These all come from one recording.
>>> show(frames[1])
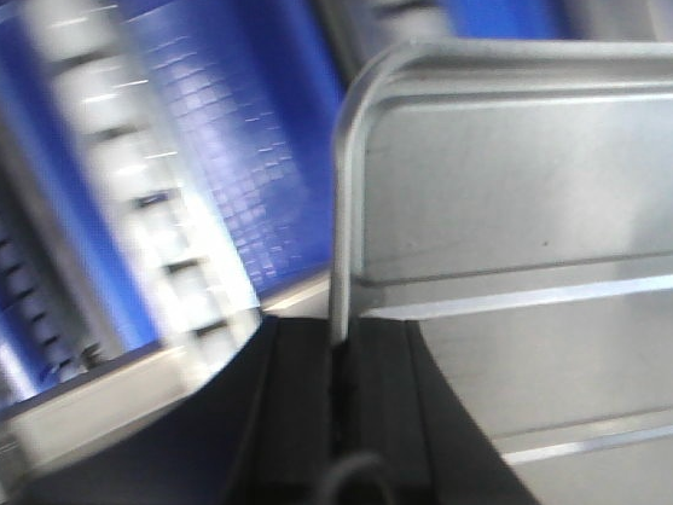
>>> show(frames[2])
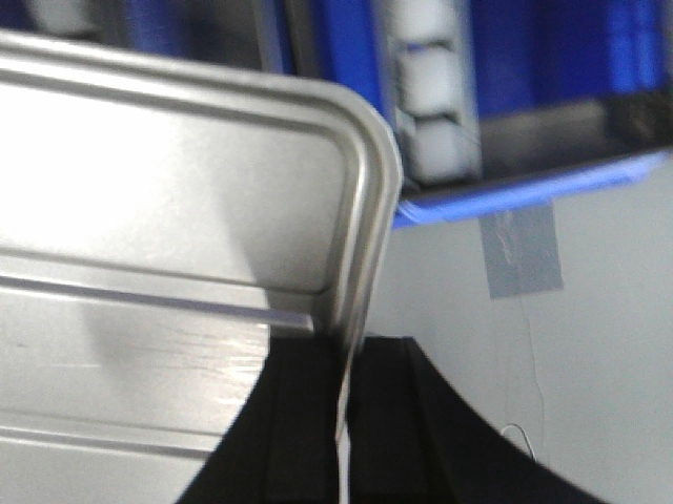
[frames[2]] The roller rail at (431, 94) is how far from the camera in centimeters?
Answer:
~26.5cm
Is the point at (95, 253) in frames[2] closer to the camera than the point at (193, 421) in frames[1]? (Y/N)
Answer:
N
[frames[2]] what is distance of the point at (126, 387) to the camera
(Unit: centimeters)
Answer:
~13.9cm
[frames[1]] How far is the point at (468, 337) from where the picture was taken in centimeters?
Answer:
~15.4cm
